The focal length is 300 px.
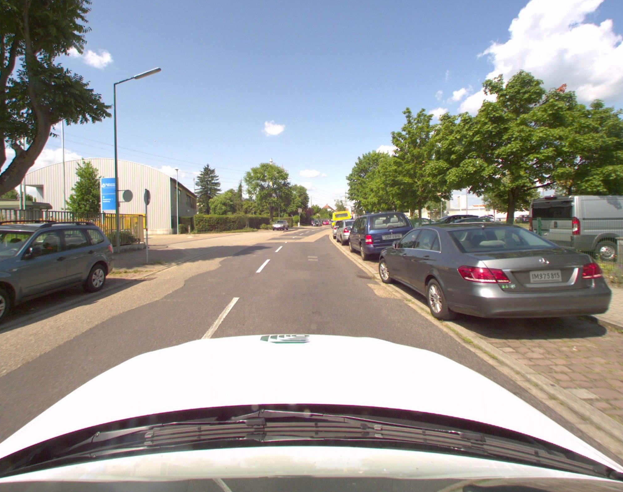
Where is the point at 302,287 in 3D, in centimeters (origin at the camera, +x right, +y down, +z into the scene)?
(-23, 90, 676)

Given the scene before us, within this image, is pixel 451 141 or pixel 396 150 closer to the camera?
pixel 451 141

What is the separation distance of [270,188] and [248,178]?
206 inches

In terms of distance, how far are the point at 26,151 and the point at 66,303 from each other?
6.87 meters

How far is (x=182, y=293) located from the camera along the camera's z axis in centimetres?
620

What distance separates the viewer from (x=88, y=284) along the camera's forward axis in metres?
6.71

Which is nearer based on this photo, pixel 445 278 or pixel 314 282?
pixel 445 278

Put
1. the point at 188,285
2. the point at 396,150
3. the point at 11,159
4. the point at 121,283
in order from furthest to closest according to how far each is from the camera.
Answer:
the point at 396,150
the point at 11,159
the point at 121,283
the point at 188,285

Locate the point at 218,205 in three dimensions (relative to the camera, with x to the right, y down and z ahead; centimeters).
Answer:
(-2361, -1004, 7314)

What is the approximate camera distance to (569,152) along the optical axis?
11268 mm

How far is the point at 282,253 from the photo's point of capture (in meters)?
13.2

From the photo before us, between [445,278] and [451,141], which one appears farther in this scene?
[451,141]

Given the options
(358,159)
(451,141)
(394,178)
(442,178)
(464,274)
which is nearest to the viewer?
(464,274)

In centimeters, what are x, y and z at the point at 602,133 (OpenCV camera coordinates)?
(931, -363, 1051)

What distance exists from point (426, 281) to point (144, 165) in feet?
128

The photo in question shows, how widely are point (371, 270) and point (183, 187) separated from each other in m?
44.7

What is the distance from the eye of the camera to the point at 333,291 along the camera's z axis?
657 centimetres

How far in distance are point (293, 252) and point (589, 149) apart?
455 inches

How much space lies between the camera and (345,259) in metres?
11.7

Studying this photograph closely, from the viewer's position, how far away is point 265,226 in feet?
159

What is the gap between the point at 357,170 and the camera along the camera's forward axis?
161ft

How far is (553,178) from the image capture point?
1134 centimetres

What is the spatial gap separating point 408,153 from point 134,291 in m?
19.3
